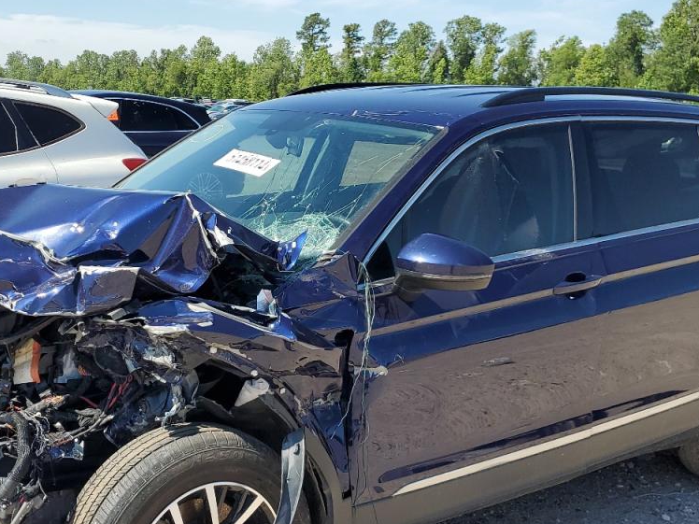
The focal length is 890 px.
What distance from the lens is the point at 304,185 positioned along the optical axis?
11.5ft

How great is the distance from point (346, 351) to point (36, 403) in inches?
39.4

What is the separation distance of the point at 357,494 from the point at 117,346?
975mm

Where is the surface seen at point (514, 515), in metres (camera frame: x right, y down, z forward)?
(0.78, 1.21, 4.25)

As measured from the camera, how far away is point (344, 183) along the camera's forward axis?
338 centimetres

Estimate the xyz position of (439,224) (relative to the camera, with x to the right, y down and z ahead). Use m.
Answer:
(0.32, -0.13, 3.28)

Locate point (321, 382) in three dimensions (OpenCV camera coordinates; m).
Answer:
(-0.09, 0.39, 2.86)

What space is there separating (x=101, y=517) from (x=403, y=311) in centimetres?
122

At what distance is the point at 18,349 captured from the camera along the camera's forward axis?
273 cm

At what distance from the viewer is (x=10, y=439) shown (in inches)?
101

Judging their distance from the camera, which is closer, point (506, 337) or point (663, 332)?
point (506, 337)

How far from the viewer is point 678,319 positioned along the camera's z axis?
4.00 metres

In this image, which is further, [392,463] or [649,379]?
[649,379]

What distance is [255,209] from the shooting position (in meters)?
3.49

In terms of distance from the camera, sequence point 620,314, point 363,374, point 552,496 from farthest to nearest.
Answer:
point 552,496 → point 620,314 → point 363,374

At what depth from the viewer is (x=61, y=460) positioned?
262 centimetres

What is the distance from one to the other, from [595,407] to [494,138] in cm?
118

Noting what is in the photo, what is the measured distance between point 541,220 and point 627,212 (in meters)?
0.53

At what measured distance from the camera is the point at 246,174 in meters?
3.72

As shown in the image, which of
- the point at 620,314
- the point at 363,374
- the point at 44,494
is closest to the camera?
the point at 44,494

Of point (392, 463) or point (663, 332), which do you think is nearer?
point (392, 463)

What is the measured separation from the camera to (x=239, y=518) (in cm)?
273

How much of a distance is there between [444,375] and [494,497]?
0.65 m
